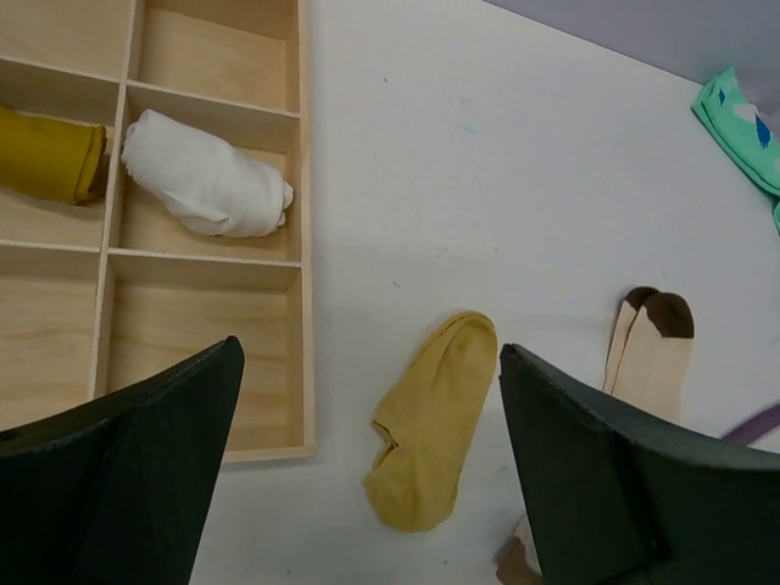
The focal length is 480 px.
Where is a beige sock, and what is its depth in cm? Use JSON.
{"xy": [635, 299], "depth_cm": 45.5}
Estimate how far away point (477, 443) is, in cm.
36.2
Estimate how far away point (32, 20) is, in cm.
31.2
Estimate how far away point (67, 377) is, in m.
0.27
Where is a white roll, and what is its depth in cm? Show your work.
Position in the image: (221, 191)
Endpoints: (181, 221), (224, 141)
Span in the image = sqrt((224 - 181)^2 + (221 - 141)^2) = 91 px
True span: about 5.7 cm
Distance = focal length * true span / span in the image = 480 * 5.7 / 91 = 30.1 cm
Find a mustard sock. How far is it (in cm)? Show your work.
Position in the image: (427, 417)
Endpoints: (394, 526), (458, 313)
Span in the image = sqrt((458 - 394)^2 + (526 - 313)^2) = 222 px
True span: about 15.4 cm
Distance = focal length * true span / span in the image = 480 * 15.4 / 222 = 33.3 cm
